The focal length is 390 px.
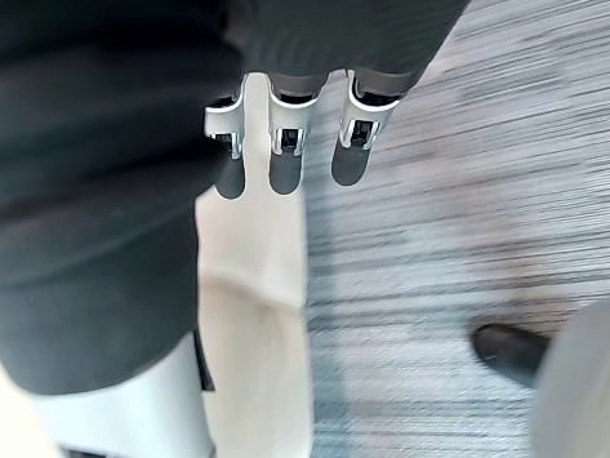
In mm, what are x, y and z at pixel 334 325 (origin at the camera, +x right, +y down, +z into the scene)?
(45, 152, 624)

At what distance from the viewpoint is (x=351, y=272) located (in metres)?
0.63

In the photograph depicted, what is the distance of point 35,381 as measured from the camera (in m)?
0.06

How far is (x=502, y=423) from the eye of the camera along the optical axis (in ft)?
1.79

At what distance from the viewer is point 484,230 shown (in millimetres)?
579

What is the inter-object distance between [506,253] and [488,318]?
91 mm

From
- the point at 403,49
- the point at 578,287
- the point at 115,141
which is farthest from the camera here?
the point at 578,287

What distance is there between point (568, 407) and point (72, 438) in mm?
130

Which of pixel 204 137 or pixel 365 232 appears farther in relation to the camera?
pixel 365 232

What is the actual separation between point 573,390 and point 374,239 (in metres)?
0.51

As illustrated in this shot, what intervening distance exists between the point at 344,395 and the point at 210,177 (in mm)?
605

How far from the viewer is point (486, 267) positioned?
57.1 cm

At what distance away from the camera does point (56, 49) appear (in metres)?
0.04

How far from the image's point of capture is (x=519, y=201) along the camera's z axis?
0.57m

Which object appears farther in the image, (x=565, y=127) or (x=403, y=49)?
(x=565, y=127)

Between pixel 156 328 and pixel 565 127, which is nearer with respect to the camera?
pixel 156 328

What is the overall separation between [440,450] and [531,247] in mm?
301

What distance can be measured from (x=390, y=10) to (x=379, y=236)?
562 mm

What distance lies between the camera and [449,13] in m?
0.08

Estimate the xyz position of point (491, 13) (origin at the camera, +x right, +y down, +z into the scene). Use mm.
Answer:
(286, -333, 627)

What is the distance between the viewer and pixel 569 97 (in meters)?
0.57

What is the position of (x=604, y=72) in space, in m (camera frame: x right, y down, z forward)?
(0.401, -0.211, 0.564)

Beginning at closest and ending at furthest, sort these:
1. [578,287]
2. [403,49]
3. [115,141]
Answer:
[115,141] → [403,49] → [578,287]
